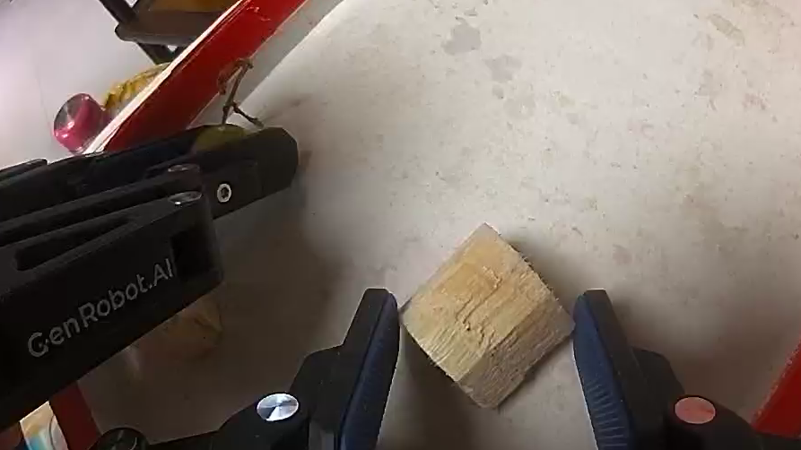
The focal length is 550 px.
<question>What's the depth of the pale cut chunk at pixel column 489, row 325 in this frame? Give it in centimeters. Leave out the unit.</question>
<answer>10.8</answer>
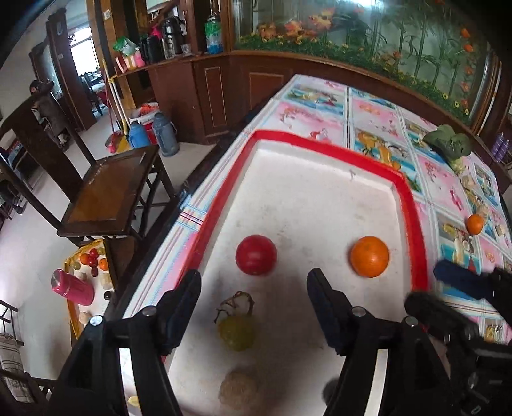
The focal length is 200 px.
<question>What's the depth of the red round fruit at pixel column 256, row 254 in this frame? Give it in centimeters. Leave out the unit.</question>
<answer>13.8</answer>
